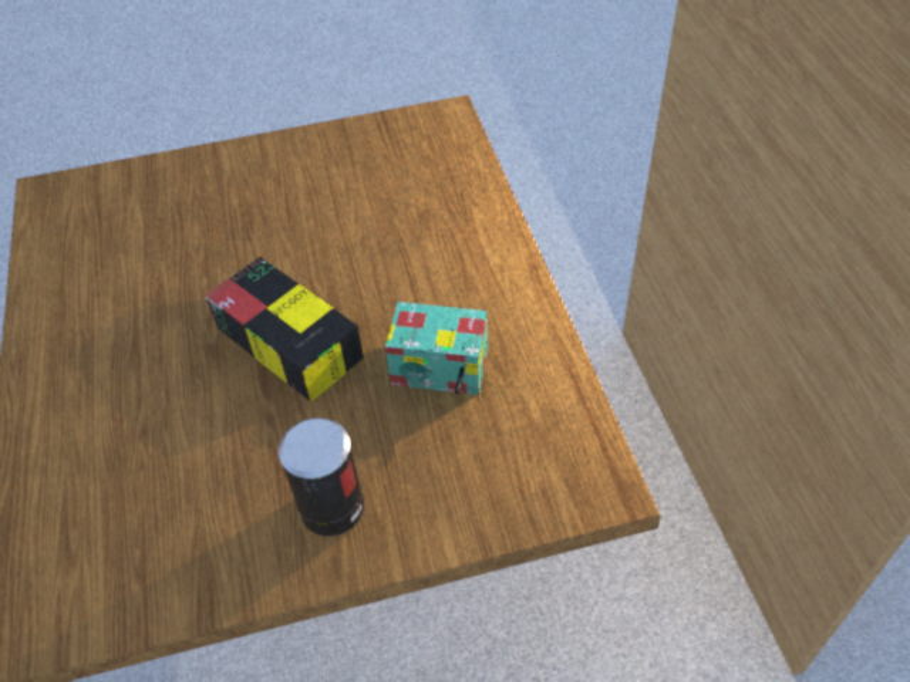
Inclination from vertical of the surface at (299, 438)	90 deg
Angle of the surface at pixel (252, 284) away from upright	90 deg
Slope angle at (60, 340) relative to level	0 deg
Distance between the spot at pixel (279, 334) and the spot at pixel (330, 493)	23.3 cm
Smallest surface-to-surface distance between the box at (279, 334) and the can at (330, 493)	10.8 cm
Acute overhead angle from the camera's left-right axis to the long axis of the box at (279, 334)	42 deg
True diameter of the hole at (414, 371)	3.5 cm
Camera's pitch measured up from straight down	40 deg
